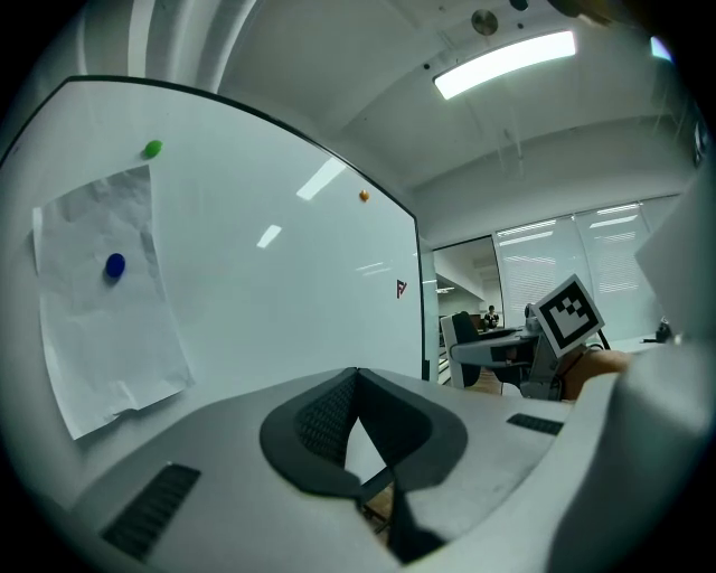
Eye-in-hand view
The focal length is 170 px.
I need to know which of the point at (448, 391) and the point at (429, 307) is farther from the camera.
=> The point at (429, 307).
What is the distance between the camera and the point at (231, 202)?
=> 211 millimeters.
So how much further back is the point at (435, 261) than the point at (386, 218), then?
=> 2091 millimeters.
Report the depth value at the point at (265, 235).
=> 248 millimeters.
